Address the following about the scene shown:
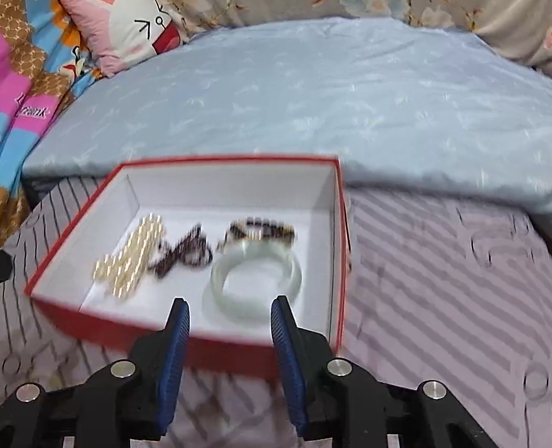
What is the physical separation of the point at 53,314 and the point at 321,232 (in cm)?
24.3

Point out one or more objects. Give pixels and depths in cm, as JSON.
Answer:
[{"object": "pink cushion", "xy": [130, 22], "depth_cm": 73.3}, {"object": "light blue quilt", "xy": [332, 104], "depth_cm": 43.9}, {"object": "purple striped cloth", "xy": [436, 322], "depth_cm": 21.6}, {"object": "pearls", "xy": [130, 262], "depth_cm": 26.6}]

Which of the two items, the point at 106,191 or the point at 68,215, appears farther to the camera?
the point at 68,215

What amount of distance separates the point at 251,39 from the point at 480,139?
720 millimetres

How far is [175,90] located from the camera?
0.555m

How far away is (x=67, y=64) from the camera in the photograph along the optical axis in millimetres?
621

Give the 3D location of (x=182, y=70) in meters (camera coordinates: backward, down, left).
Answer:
(-0.658, -0.356, 0.206)

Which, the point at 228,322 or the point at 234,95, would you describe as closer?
the point at 228,322

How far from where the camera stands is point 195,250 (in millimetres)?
287

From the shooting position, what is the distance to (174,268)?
0.279 meters

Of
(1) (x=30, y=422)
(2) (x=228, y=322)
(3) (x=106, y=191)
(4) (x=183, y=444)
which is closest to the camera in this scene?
(1) (x=30, y=422)

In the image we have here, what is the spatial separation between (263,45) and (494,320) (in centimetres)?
81.7

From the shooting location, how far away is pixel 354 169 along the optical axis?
1.084 feet

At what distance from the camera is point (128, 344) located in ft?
0.639

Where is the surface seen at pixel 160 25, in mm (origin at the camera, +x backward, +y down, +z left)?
(-834, -639, 344)

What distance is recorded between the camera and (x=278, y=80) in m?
0.540

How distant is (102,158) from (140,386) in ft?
1.334

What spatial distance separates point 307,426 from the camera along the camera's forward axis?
2.55 inches
